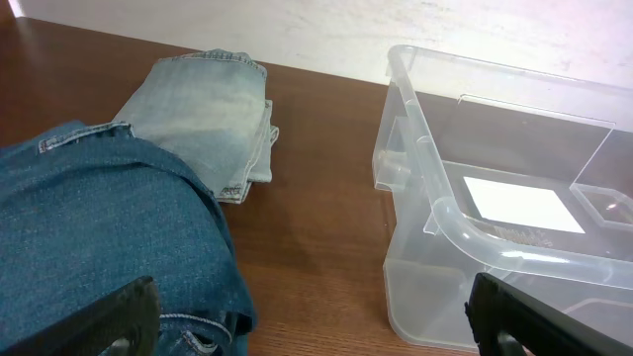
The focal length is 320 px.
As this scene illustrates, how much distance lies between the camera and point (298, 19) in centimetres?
54.7

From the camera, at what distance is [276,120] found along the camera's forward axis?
45.3 cm

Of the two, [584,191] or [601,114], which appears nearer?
[601,114]

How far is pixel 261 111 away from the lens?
361 millimetres

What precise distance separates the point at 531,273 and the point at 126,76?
0.549 meters

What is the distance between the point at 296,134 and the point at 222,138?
14.3 centimetres

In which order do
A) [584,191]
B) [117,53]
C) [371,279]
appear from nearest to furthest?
[371,279], [584,191], [117,53]

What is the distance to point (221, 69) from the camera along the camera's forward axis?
15.38 inches

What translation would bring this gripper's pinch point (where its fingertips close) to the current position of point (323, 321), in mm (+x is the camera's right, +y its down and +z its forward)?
(5, 76, 151)

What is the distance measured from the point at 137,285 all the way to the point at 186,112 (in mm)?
279

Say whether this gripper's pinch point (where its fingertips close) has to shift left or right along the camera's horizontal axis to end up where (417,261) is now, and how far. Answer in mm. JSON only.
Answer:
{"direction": "right", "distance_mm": 65}

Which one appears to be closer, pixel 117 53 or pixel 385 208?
pixel 385 208

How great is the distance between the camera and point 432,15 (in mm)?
526

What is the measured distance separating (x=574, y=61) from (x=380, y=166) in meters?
0.460

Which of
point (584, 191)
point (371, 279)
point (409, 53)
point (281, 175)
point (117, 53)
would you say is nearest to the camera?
point (371, 279)

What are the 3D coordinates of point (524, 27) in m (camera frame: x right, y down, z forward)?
(0.341, -0.252, 0.525)

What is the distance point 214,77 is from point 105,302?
344 millimetres

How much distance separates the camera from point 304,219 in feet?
1.058

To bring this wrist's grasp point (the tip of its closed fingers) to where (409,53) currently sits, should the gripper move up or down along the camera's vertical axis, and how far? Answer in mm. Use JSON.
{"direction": "up", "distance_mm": 161}

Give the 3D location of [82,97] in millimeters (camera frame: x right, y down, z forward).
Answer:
(-313, -109, 422)

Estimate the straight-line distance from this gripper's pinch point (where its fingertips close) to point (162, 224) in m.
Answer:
0.130

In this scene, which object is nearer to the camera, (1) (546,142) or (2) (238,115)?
(2) (238,115)

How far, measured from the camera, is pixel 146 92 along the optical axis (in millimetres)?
363

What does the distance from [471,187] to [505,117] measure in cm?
9.1

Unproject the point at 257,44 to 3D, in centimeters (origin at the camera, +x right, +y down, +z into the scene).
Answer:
(-11.0, -24.5, 58.0)

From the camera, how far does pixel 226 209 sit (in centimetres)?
31.6

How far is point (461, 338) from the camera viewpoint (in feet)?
0.775
